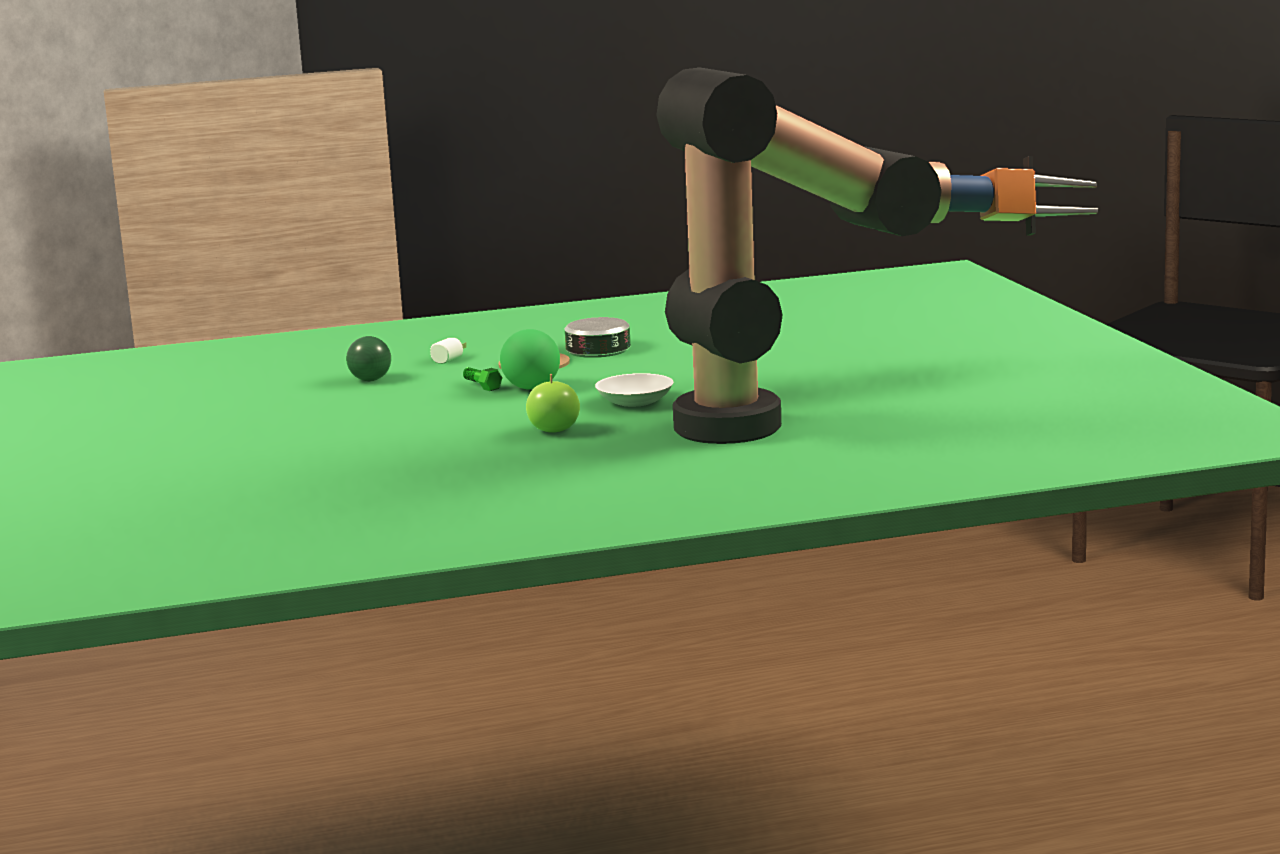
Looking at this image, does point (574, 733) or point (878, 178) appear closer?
point (878, 178)

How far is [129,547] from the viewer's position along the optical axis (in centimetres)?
204.8

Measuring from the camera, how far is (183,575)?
1.962 m

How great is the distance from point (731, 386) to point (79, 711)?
75.26 inches

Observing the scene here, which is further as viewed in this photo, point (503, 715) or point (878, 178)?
point (503, 715)

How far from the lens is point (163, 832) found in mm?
3269

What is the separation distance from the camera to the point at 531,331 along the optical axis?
2.521m

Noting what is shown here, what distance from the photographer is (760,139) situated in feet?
7.264

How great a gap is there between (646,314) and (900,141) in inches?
90.06

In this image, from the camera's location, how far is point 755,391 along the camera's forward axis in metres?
2.310

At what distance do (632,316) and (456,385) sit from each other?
39.1cm

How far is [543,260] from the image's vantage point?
19.425ft

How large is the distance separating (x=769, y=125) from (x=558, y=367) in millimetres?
468

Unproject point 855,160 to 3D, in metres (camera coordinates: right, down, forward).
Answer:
(0.243, -0.301, 2.347)

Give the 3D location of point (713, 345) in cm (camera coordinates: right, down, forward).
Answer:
(7.9, -8.8, 224.6)

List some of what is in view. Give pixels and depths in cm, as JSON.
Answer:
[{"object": "can", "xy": [597, 337], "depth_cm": 266.6}]

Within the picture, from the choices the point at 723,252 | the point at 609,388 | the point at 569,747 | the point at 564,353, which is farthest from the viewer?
the point at 569,747

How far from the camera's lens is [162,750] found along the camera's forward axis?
3.564 metres
